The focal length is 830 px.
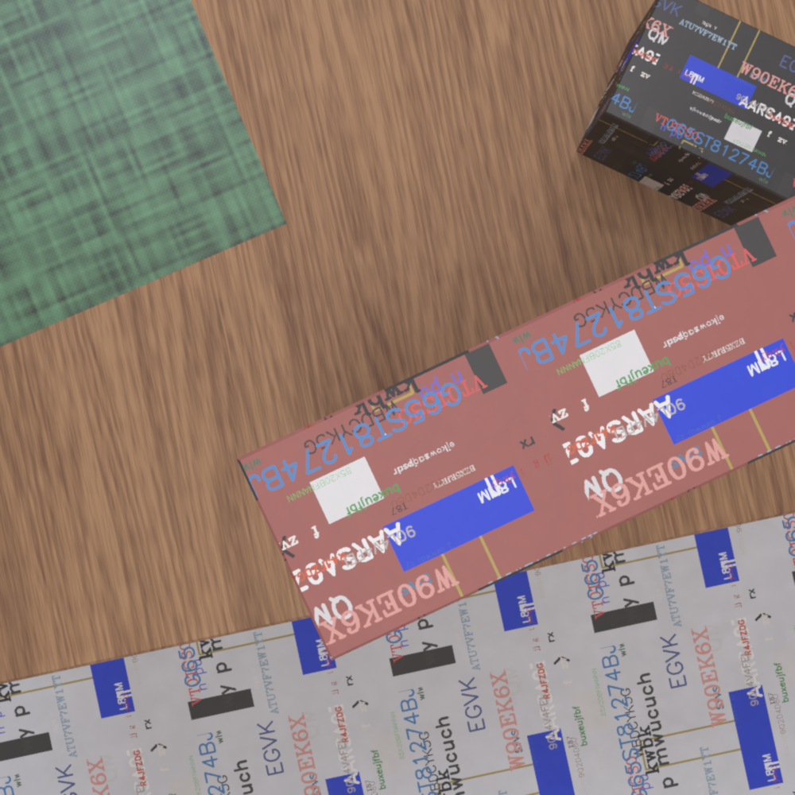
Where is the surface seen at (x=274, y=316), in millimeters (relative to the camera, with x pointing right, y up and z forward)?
(-70, 46, 472)

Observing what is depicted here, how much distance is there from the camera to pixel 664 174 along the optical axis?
44.6 cm

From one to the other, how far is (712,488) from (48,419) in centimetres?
38.2

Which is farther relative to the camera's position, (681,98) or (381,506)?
(681,98)

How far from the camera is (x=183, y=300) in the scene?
47.2cm

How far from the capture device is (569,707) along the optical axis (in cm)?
122.6

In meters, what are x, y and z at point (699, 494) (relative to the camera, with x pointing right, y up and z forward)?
(0.172, -0.055, 0.472)

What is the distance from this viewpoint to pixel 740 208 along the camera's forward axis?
44.3 centimetres

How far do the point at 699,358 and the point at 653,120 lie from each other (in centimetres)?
23.9

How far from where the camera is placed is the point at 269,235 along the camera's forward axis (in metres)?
0.473

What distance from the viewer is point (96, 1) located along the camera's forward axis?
0.473 metres

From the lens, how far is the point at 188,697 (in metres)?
1.226

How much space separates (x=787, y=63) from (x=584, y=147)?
106 mm

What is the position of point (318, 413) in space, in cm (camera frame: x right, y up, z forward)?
(-4.5, -0.9, 47.2)

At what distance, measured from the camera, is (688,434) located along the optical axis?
0.692 ft

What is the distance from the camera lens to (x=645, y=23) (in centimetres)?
41.2

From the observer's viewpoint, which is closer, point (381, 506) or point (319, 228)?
point (381, 506)

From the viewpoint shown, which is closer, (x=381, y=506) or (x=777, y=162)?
(x=381, y=506)

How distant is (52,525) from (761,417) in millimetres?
396

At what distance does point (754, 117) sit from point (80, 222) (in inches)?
14.37

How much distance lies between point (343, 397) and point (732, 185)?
9.22 inches

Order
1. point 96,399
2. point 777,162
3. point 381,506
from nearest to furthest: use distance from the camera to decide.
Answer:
point 381,506 → point 777,162 → point 96,399

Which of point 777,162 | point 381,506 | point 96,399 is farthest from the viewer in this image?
point 96,399
